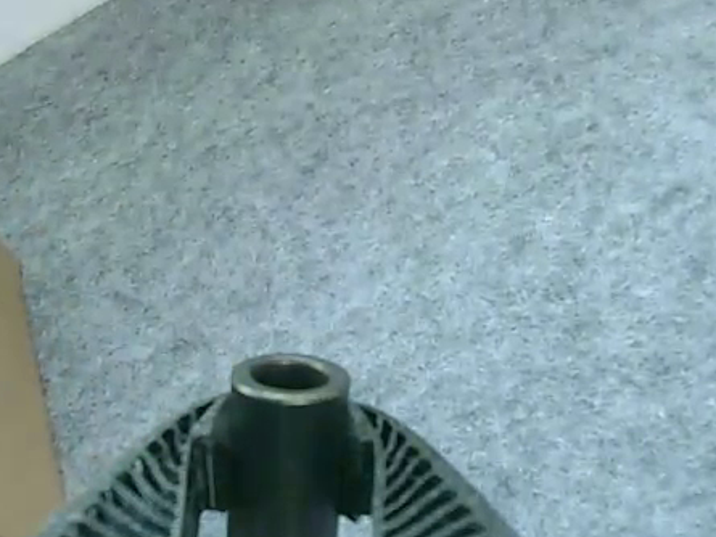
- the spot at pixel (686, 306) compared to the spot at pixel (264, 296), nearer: The spot at pixel (686, 306)
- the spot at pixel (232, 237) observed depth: 272 mm
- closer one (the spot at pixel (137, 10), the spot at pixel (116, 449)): The spot at pixel (116, 449)
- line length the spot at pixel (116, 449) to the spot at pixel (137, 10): 257 mm
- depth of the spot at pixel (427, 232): 247 mm
